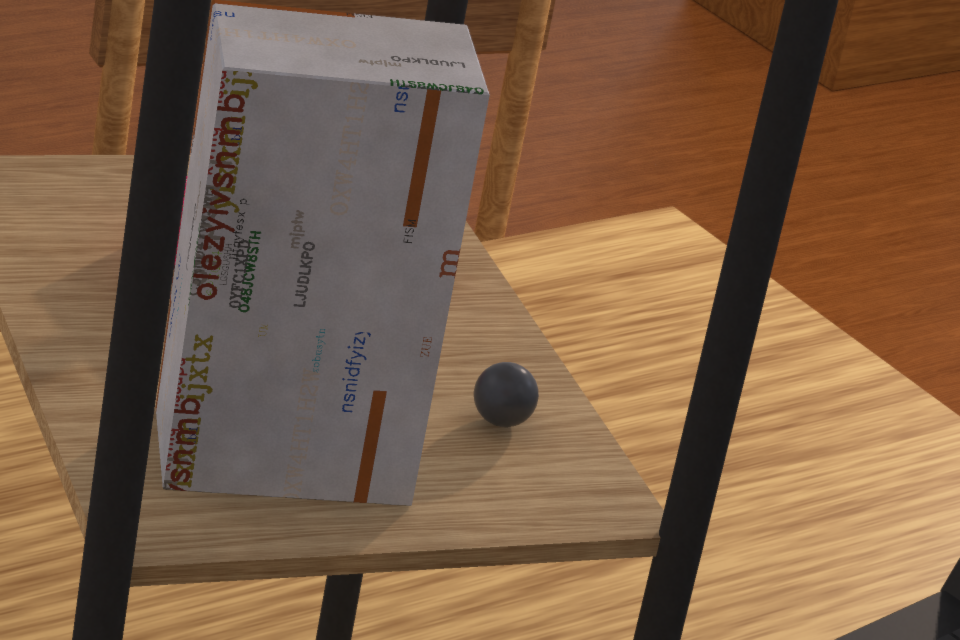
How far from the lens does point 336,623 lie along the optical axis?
59.34 inches

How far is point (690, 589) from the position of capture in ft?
3.76

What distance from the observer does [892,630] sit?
1674 millimetres

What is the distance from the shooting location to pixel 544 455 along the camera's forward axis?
117.6 centimetres

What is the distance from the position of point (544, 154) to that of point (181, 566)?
303.2 centimetres

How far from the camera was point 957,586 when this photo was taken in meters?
1.72

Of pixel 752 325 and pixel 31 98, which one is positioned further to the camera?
pixel 31 98

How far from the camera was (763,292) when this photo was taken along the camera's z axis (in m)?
1.08

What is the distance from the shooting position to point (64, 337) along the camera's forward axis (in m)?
1.19

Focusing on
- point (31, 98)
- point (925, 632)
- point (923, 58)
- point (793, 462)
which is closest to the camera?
point (925, 632)

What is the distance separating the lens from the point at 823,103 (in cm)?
439.0

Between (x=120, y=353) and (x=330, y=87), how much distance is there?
117 millimetres

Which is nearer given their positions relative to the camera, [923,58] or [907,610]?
[907,610]

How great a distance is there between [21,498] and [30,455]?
0.148ft

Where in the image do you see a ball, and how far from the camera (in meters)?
(506, 394), 1.174 meters

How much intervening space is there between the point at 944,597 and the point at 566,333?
338 millimetres

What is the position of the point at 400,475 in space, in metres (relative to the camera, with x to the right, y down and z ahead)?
(-0.029, 0.058, 1.119)

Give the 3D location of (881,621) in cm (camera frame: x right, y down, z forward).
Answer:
(22.3, 16.8, 168.0)
